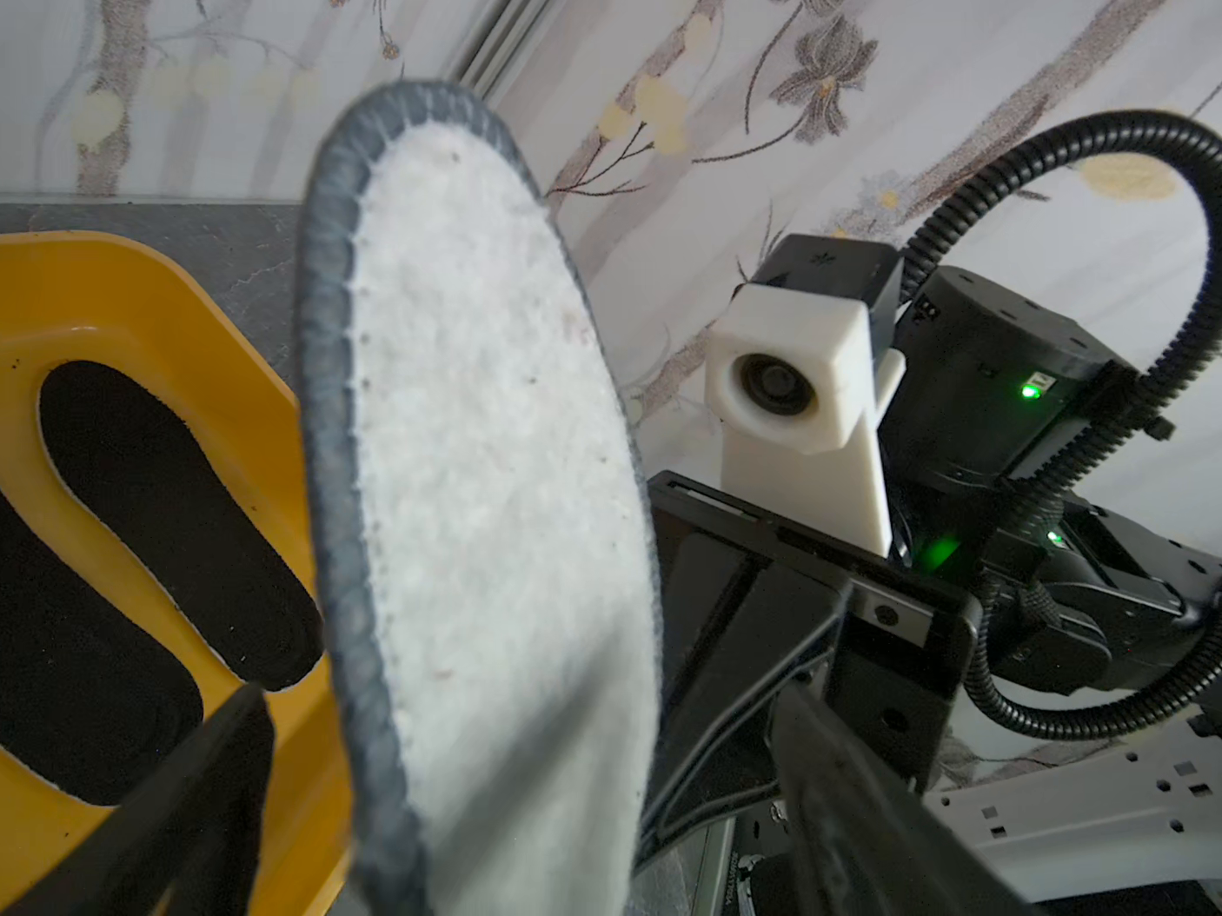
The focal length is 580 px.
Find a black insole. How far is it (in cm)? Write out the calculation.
Location: (130, 461)
Endpoints: (51, 372), (314, 665)
Apparent size = √((314 - 51)² + (665 - 372)²) = 394 px
True size ≈ 22.9 cm
Distance = focal length × true size / apparent size = 580 × 22.9 / 394 = 33.7 cm
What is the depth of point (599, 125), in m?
0.721
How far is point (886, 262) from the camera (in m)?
0.133
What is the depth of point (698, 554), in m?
0.165
